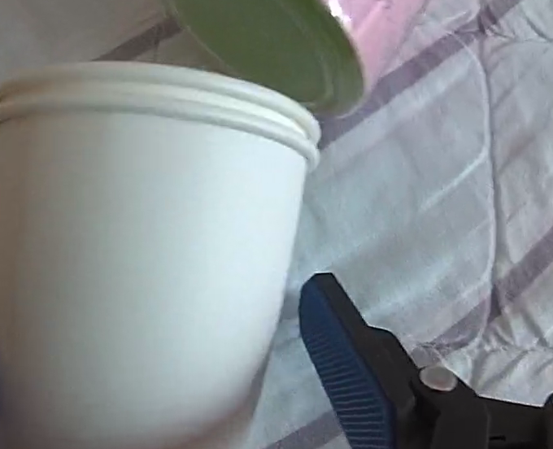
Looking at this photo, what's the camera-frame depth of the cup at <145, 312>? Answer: 7.9 cm
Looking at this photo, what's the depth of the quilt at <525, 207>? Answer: 13.6 cm
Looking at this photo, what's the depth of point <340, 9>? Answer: 9.2 cm
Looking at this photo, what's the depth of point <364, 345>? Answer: 9.4 cm
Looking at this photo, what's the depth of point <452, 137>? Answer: 14.1 cm
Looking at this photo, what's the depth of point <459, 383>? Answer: 8.4 cm
